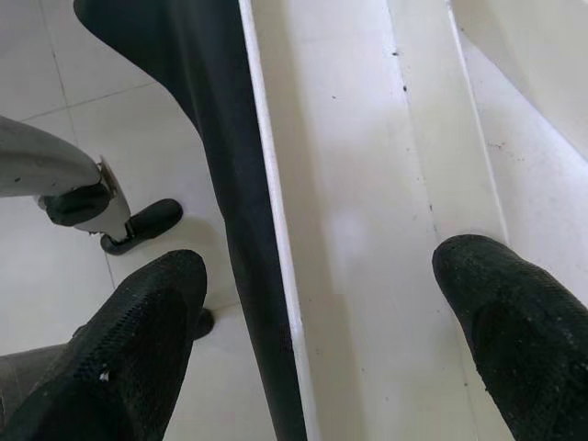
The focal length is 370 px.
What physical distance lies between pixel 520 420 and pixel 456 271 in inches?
1.31

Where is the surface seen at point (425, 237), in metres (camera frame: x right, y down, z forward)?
(0.048, 0.007, 0.137)

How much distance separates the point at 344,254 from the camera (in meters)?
0.14

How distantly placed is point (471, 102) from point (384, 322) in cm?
7.8

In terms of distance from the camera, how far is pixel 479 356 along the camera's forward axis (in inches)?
3.16

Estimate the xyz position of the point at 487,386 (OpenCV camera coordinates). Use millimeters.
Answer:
(43, 38, 83)

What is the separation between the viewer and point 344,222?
0.472 feet

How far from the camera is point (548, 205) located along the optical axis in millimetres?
173

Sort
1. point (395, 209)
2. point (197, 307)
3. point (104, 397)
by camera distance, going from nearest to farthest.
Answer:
point (104, 397) → point (197, 307) → point (395, 209)

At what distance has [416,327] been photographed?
12.2 cm

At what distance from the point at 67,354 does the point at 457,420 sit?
0.10 meters

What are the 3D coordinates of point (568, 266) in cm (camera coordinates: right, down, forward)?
(12.2, 2.2, 16.7)

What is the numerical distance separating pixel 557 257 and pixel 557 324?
0.431 ft

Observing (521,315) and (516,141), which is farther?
(516,141)

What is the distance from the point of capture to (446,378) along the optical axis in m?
0.10

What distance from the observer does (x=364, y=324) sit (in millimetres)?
125

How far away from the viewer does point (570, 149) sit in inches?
6.87

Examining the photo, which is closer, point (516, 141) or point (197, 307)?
point (197, 307)

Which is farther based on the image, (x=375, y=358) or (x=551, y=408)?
(x=375, y=358)

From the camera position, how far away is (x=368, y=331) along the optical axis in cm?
12.3

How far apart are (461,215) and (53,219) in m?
0.49

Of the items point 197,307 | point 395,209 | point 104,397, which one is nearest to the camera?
point 104,397

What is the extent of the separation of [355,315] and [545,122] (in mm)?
138
